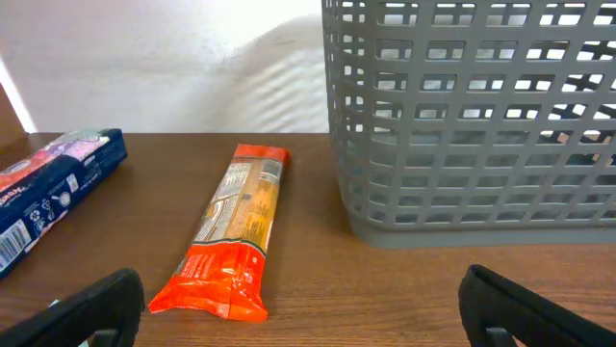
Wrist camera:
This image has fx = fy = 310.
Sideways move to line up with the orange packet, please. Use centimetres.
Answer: 7.8cm to the left
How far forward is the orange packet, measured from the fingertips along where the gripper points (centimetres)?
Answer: roughly 12.6cm
